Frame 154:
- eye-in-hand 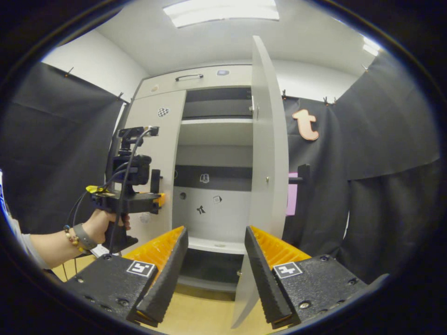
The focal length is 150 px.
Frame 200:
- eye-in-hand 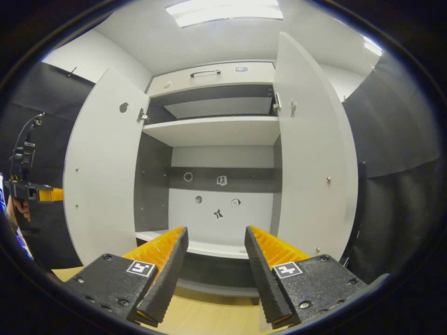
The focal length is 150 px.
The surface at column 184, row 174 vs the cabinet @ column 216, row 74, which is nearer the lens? cabinet @ column 216, row 74
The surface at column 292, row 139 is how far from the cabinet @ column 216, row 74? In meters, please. 0.414
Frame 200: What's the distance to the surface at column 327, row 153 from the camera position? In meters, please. 0.143
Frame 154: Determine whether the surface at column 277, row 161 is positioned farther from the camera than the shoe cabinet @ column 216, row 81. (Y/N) N
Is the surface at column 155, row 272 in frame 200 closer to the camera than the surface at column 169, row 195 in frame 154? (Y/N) Y
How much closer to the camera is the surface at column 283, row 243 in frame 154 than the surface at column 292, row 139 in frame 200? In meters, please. 0.183
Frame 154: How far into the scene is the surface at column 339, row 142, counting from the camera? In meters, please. 0.861
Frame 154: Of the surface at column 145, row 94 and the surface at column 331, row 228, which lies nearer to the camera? surface at column 145, row 94
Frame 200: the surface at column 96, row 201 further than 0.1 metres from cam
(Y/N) Y
